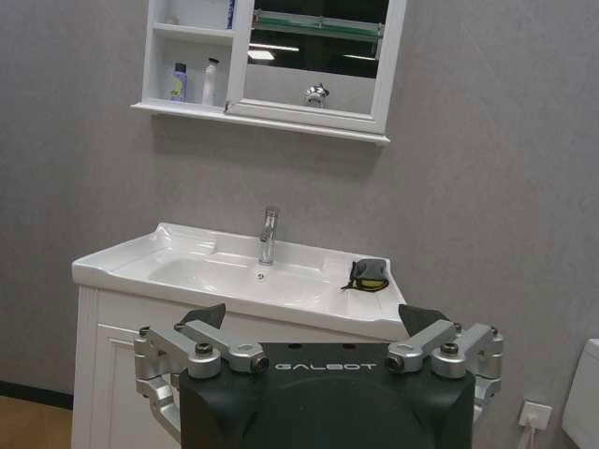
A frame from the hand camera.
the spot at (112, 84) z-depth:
47.6 inches
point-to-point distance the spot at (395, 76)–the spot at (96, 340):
43.3 inches
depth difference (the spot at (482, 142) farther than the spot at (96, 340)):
9.8 inches
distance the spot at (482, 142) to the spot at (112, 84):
47.7 inches
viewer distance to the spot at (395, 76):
43.7 inches
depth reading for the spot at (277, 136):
46.3 inches
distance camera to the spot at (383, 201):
46.2 inches
